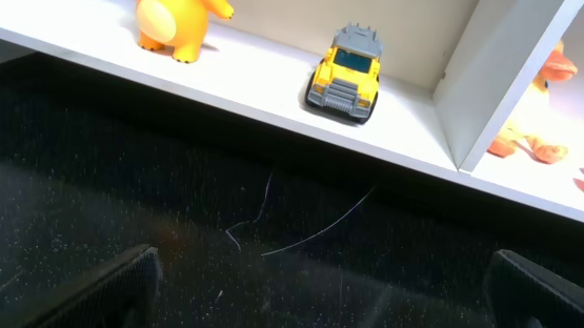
- Please give the three-axis offset from the jaws to the yellow truck. Measure in cm.
= 2.1 right, 0.5 up, 22.2 forward
